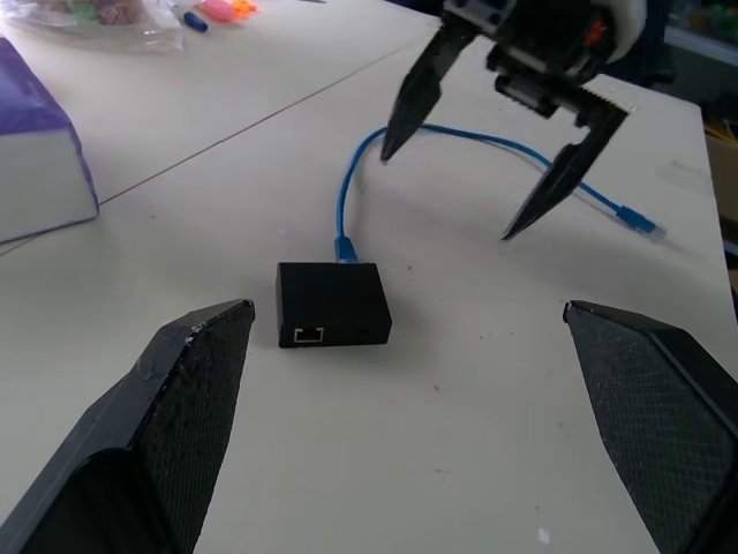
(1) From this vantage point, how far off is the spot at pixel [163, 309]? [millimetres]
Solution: 225 millimetres
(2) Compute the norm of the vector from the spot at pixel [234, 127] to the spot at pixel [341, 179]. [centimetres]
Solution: 10.6 centimetres
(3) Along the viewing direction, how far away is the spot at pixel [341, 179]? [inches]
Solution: 13.1 inches
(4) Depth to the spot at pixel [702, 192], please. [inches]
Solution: 16.9 inches
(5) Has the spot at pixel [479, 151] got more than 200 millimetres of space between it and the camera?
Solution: Yes
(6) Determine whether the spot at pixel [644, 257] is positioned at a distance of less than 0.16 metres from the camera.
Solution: No
